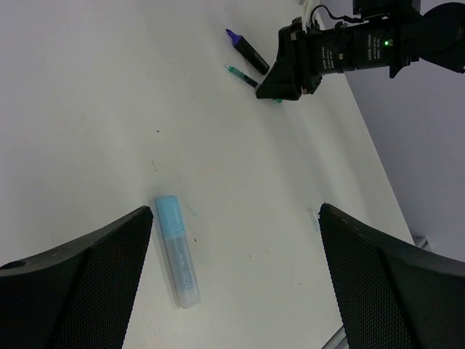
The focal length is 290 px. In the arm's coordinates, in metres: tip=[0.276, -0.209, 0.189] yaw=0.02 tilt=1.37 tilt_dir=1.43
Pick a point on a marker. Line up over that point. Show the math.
Marker: at (247, 49)
Going straight down, the gripper lands at: (128, 256)
Gap right in the image ≈ 0.137 m
Gap up in the image ≈ 0.348 m
Image right, in the arm's axes = (cos(yaw), sin(yaw)) = (cos(0.02), sin(0.02)) = (1.000, 0.020)
Image up, in the arm's axes = (-sin(yaw), cos(yaw)) = (-0.020, 1.000)
Move = gap right * image right + gap up * image up = 0.137 * (1.000, 0.020) + 0.348 * (-0.020, 1.000) = (0.130, 0.351) m
Goal = tip + move = (0.276, -0.209) + (0.130, 0.351) = (0.406, 0.142) m
Distance to move = sqrt(0.130^2 + 0.351^2) = 0.374 m
Lined up before the move (within 0.02 m)? 0.374 >= 0.02, so no
